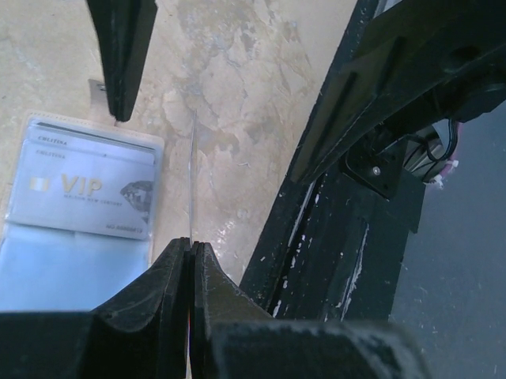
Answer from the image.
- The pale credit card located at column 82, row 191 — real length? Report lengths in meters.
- 0.091 m.
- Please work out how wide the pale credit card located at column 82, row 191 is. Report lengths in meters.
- 0.055 m.
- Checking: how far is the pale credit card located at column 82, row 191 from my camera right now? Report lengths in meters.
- 0.232 m.
